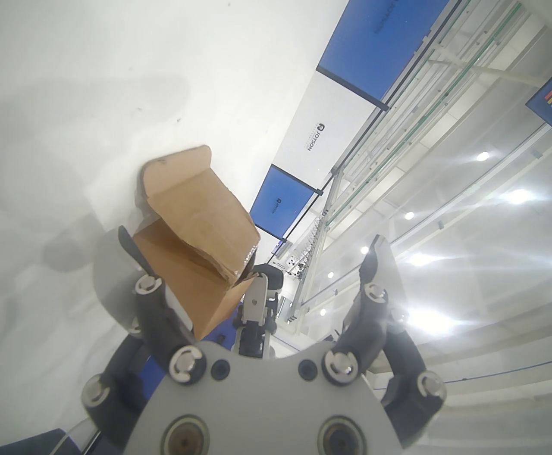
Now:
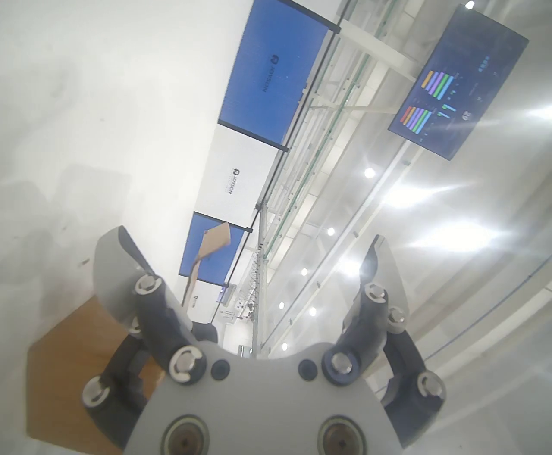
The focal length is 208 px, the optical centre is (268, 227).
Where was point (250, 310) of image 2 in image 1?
[299, 269]
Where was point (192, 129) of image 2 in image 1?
[300, 54]
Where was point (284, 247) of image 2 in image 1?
[350, 219]
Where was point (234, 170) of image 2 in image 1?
[319, 125]
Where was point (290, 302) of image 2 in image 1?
[341, 275]
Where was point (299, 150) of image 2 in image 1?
[400, 112]
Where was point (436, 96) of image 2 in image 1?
out of view
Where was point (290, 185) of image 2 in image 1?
[376, 153]
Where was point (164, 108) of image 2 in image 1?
[284, 16]
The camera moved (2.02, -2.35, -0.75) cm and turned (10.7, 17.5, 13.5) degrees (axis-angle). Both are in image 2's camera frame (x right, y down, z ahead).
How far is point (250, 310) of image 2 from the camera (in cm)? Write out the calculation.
In image 1: (299, 269)
Lens distortion: small
Corrected for the turn = (299, 269) rotated by (-10.7, -17.5, -13.5) degrees = (250, 310)
Disparity in x = 250 - 250 = 0 px, too small to triangulate
Depth ≈ 708.4 cm
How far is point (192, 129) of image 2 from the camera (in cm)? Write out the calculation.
In image 1: (300, 54)
Lens distortion: too large to triangulate
Depth ≈ 29.5 cm
